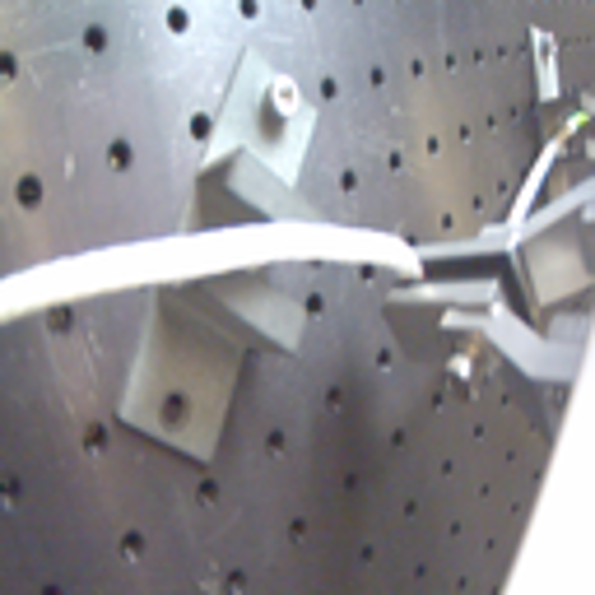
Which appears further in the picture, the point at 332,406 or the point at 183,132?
the point at 332,406

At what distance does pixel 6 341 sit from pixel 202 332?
5.2cm

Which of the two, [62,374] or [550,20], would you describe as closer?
[62,374]

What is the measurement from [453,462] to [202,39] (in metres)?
0.163

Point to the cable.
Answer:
(188, 262)

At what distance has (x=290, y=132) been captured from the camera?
14.9 centimetres

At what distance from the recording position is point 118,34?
11.8 cm

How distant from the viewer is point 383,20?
0.586 feet

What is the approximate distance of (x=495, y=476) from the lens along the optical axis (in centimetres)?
22.7

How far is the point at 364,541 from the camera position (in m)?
0.173

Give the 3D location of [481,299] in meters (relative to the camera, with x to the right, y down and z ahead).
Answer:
(0.042, 0.000, 0.109)

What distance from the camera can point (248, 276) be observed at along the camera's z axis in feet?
0.365

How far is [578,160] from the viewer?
0.256 metres

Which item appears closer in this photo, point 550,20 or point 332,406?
point 332,406

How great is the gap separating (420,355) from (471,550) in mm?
122

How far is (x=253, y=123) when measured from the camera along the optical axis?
14.1 centimetres

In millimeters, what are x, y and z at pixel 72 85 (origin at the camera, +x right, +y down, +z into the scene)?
(-59, -41, 111)
